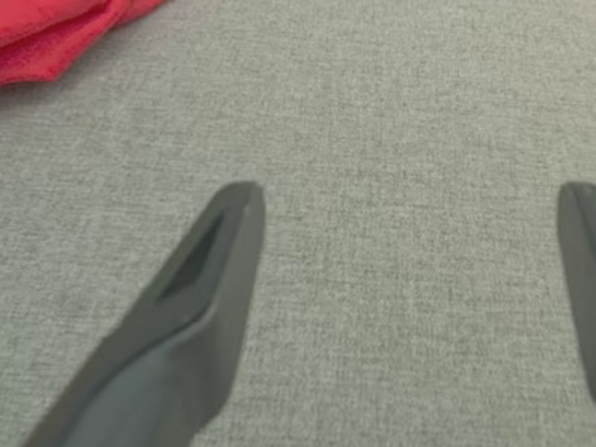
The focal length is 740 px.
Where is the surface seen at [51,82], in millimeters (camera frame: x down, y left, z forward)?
(-49, 83, 257)

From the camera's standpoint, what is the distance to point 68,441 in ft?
0.23

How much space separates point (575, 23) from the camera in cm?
28.1

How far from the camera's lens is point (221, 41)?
0.893ft

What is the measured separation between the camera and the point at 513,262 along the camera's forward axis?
200 mm

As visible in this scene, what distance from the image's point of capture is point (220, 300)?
8.6cm

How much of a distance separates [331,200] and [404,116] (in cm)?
4.5

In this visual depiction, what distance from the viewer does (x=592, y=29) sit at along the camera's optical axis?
0.28 meters

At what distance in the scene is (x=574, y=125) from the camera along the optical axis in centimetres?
23.6

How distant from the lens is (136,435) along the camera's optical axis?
0.07 metres

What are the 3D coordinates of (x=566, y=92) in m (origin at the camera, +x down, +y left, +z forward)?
(-0.047, -0.095, 0.249)

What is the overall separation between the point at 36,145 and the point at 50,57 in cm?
2.9

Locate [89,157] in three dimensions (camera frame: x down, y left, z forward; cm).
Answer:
(-2.1, 6.3, 23.1)

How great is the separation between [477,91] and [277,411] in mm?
134

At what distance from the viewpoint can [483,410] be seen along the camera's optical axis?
6.84 inches
